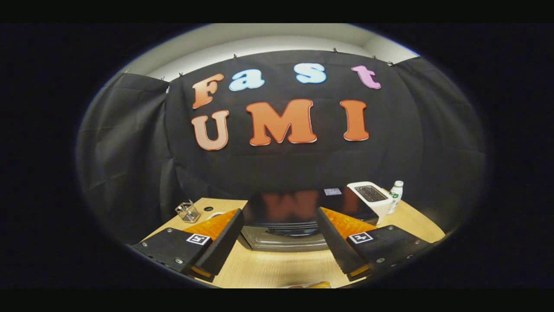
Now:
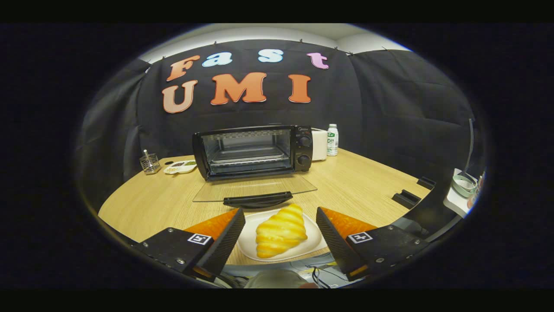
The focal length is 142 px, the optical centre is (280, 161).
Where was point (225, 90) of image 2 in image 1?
[265, 126]
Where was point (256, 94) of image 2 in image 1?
[303, 131]
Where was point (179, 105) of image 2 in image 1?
[214, 141]
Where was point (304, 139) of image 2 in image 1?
hidden
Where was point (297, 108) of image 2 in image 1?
[353, 147]
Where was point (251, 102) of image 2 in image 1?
[299, 143]
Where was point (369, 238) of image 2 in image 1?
on the gripper
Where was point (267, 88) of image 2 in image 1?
[316, 122]
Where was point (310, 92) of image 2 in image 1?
[367, 124]
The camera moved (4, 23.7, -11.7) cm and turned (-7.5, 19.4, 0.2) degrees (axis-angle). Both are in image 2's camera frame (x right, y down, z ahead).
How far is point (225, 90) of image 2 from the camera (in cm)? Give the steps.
In image 1: (265, 126)
Lens distortion: too large to triangulate
Depth ≈ 82.3 cm
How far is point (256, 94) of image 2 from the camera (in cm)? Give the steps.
In image 1: (303, 131)
Lens distortion: too large to triangulate
Depth ≈ 87.2 cm
